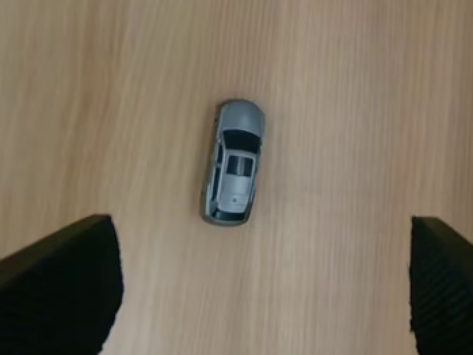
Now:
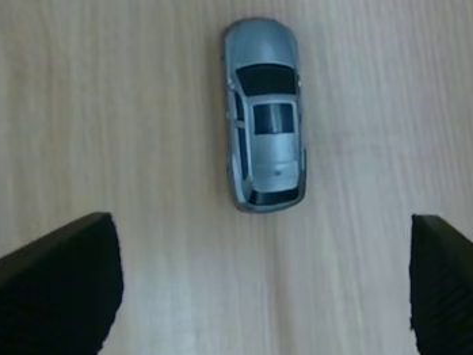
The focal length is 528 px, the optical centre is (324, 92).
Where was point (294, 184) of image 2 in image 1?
[243, 210]
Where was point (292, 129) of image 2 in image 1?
[249, 175]
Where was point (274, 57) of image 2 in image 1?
[249, 127]
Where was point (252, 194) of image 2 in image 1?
[215, 211]
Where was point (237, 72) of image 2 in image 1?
[224, 132]
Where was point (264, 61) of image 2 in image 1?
[242, 129]
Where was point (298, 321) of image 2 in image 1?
[224, 306]
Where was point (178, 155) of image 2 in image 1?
[172, 176]
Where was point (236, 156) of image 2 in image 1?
[211, 184]
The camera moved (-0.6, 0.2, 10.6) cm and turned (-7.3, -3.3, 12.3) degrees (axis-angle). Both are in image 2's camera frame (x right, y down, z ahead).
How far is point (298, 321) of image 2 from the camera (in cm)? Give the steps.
In image 1: (224, 306)
Lens distortion: small
With the camera's turn undone = (224, 306) rotated by (7.3, 3.3, -12.3) degrees = (297, 243)
Disparity in y = 243 - 321 = -78 px
Pixels from centre = 243 - 92 = 151 px
Depth = (focal length * move down - pixels from centre * move ahead) / disparity = (528 * 0.2 - 151 * 10.6) / (-78) = (105.6 - 1600.6) / (-78) = -1495 / (-78) = 19.2 cm
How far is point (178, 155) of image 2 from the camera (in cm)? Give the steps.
In image 1: (172, 176)
Lens distortion: small
With the camera's turn undone = (172, 176) rotated by (7.3, 3.3, -12.3) degrees = (220, 134)
Disparity in x = 220 - 178 = 42 px
Pixels from centre = 220 - 324 = -104 px
Depth = (focal length * move right - pixels from centre * move ahead) / disparity = (528 * (-0.6) - (-104) * 10.6) / 42 = (-316.8 - (-1102.4)) / 42 = 785.6 / 42 = 18.7 cm
